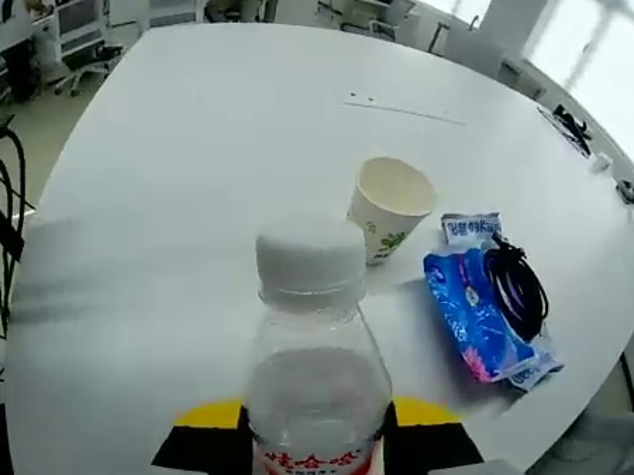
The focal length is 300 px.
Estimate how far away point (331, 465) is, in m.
0.08
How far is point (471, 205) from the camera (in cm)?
37.4
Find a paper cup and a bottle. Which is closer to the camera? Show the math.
Paper cup: pixel (395, 195), depth: about 23.8 cm
Bottle: pixel (319, 392), depth: about 8.2 cm
Depths: 8.2 < 23.8
Answer: bottle
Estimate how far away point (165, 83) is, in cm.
39.8
